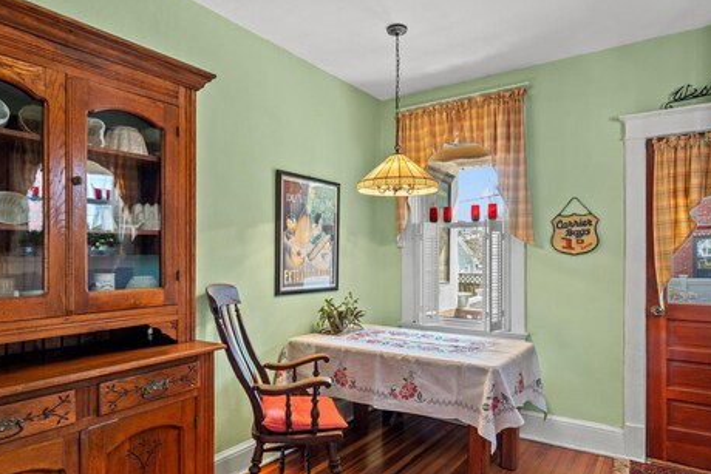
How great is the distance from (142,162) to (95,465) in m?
1.25

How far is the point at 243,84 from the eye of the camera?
10.1 ft

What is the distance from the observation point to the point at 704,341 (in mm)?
2967

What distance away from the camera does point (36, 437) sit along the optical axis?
152 cm

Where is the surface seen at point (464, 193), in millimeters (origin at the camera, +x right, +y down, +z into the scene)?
(928, -361, 3997)

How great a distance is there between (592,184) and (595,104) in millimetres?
570

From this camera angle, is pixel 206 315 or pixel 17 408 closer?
pixel 17 408

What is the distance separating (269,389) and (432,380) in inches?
38.4

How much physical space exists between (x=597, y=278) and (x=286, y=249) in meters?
2.23

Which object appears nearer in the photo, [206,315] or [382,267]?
[206,315]

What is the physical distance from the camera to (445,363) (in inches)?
104

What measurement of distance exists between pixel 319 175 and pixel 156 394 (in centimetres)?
221

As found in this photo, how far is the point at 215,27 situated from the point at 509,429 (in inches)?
123

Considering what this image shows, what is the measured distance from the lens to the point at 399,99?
14.2 feet

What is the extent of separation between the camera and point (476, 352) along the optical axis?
2846 millimetres

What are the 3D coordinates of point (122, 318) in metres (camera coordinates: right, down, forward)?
(-0.96, 0.34, 1.93)

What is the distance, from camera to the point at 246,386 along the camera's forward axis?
2.34m

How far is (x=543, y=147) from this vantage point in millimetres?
3569

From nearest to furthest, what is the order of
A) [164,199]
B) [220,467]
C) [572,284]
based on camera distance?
[164,199]
[220,467]
[572,284]

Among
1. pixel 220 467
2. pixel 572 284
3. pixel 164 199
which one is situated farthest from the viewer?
pixel 572 284

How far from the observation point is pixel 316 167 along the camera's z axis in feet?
12.0

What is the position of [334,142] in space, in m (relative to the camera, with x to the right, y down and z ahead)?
(-0.17, -0.76, 3.86)

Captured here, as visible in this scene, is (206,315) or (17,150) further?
(206,315)
